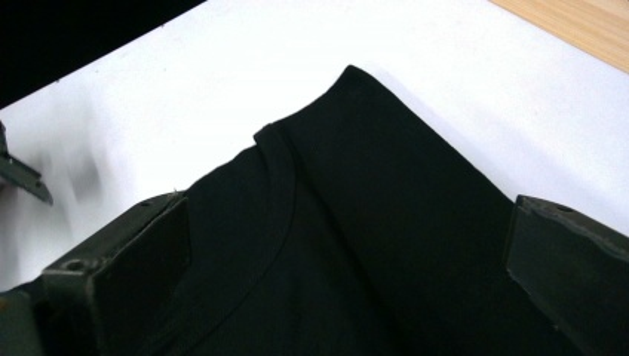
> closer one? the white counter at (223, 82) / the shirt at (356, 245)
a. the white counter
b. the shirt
b.
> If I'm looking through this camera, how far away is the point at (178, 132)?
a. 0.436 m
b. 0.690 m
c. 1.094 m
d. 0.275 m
d.
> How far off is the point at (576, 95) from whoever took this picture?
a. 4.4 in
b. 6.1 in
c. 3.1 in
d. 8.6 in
d.
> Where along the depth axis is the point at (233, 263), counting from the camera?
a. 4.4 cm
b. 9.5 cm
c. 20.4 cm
c.
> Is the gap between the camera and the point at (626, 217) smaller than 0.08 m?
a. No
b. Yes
a.
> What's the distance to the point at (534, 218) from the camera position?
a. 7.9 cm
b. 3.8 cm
a.
